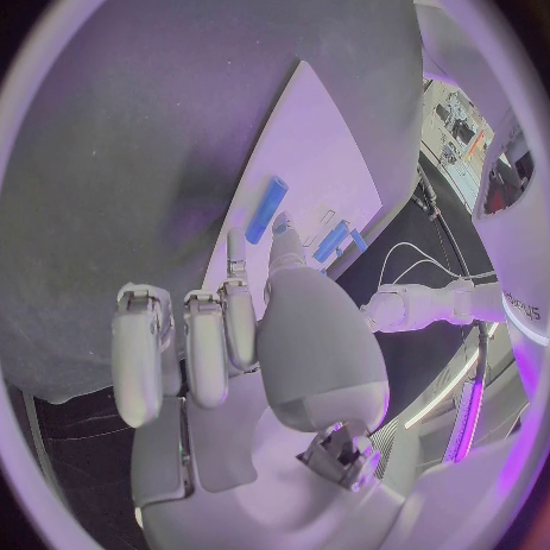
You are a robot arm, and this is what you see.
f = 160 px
Between the point at (377, 225) and the point at (334, 225), the greater distance from the camera belongs to the point at (377, 225).
Measured point to point, the point at (334, 225) and the point at (364, 214) are 149 mm apart.
Depth-wise, of the point at (364, 214) and the point at (324, 217), the nearer is the point at (324, 217).
The point at (301, 174) lies at roughly 134 mm from the camera.
The point at (201, 200) sits 104 mm from the camera.
The distance from the point at (377, 225) to the point at (324, 217) is 421 mm.
